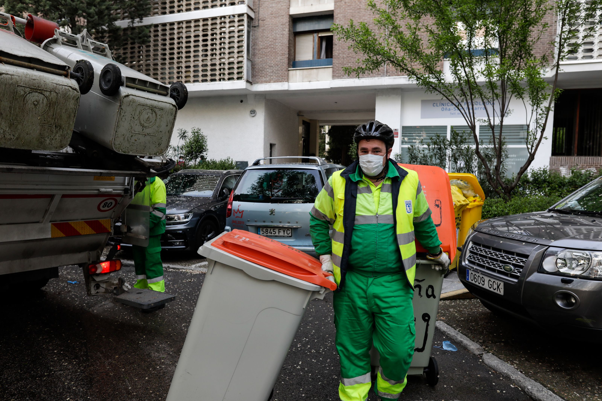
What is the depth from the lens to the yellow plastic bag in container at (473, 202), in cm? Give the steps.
Opposite edges: (466, 206), (483, 204)
Physical size across the line of sight ~ 24.2 cm
Size in the image = sqrt((483 - 466)**2 + (206 - 204)**2) = 17 px
Focal length ~ 430 px
Depth = focal length * physical size / size in the image = 430 * 24.2 / 17 = 612.1 cm
